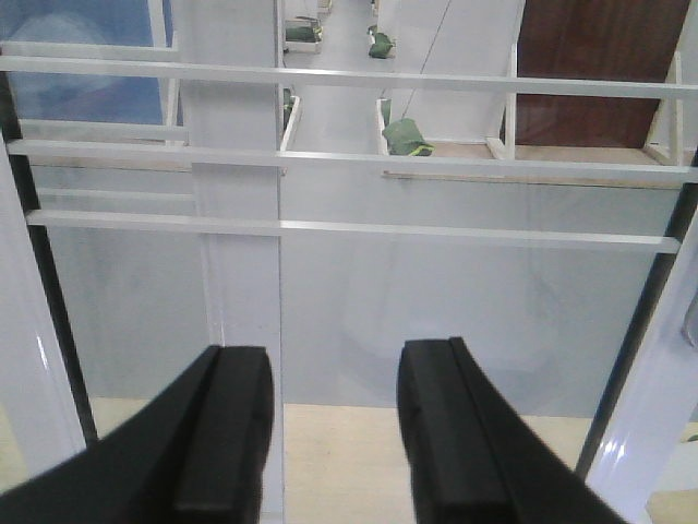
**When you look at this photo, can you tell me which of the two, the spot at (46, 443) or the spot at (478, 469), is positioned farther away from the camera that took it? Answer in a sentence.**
Given the spot at (46, 443) and the spot at (478, 469), the farther one from the lens is the spot at (46, 443).

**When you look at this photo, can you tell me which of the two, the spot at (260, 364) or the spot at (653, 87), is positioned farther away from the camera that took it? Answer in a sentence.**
Given the spot at (260, 364) and the spot at (653, 87), the farther one from the lens is the spot at (653, 87).

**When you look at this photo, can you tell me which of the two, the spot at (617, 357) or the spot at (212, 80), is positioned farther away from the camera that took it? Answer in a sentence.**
Given the spot at (617, 357) and the spot at (212, 80), the farther one from the lens is the spot at (617, 357).

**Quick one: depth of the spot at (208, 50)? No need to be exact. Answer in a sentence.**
Looking through the camera, the spot at (208, 50) is about 0.46 metres away.

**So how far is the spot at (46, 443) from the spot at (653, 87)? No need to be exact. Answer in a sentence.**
The actual distance between the spot at (46, 443) and the spot at (653, 87) is close to 0.74 metres.

